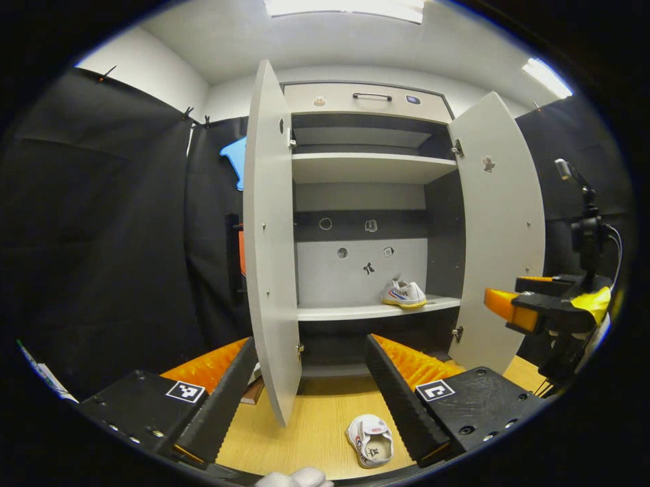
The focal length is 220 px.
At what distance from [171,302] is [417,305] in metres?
0.95

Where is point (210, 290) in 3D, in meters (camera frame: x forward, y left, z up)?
(0.920, 0.549, -0.259)

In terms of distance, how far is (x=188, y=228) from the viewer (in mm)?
895

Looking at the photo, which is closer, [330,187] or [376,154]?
[376,154]

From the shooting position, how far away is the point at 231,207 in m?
0.94

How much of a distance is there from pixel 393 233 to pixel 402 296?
1.022 feet

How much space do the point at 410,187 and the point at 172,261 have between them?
105.8 cm

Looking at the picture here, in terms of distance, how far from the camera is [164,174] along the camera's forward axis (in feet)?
2.41

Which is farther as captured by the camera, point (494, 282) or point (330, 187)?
point (330, 187)

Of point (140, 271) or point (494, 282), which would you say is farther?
point (140, 271)

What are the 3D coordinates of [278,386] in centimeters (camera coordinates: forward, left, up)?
(26.7, 7.1, -25.8)

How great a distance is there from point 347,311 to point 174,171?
1.00m

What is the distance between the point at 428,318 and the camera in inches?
26.81

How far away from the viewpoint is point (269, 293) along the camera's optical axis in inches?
11.18

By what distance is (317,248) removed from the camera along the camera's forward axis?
0.74 m

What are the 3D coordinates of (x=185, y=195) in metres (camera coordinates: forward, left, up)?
(0.882, 0.685, 0.270)

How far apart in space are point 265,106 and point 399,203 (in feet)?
2.01

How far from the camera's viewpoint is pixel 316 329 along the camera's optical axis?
0.72 m

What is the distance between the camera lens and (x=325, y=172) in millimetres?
625

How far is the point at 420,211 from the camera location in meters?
0.76

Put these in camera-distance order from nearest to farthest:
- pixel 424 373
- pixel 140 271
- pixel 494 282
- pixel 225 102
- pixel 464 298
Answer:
pixel 424 373 < pixel 494 282 < pixel 464 298 < pixel 140 271 < pixel 225 102

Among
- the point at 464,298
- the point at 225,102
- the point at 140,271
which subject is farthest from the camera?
the point at 225,102

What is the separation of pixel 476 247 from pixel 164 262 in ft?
3.66
